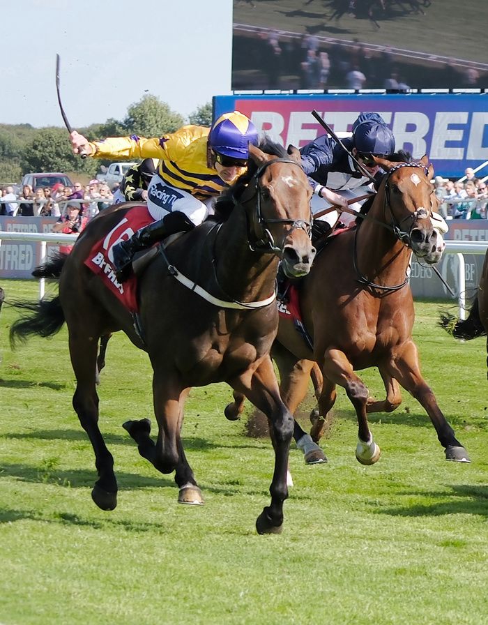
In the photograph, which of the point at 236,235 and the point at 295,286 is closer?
the point at 236,235

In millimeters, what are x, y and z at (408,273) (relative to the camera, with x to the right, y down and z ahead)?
(1008, -241, 12547)

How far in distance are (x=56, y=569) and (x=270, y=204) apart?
1748mm

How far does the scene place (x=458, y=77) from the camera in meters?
51.3

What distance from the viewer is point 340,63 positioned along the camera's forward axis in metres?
52.5

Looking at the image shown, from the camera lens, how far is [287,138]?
5369 cm

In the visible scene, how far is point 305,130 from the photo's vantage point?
53875 millimetres

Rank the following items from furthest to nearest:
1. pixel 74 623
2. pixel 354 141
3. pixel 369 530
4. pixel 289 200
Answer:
pixel 354 141
pixel 369 530
pixel 289 200
pixel 74 623

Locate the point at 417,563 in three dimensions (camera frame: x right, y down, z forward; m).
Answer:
(0.75, 1.09, 8.89)

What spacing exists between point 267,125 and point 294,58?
1878mm

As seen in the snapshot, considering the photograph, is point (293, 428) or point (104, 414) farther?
point (104, 414)

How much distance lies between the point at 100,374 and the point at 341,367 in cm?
910

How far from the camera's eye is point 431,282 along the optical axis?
31891 mm

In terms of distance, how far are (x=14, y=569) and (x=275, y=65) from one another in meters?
46.2

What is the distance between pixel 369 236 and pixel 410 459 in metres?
2.33

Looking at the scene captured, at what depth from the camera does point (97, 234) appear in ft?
39.6

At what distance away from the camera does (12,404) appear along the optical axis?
17187 mm

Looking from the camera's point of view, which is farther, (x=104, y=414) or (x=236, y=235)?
(x=104, y=414)

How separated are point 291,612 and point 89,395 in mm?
4529

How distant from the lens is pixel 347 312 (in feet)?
39.4

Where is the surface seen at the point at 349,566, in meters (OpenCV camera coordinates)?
(0.45, 1.08, 8.73)

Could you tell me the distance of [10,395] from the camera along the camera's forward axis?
18.1 metres

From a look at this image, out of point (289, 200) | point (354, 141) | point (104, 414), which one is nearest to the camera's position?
point (289, 200)
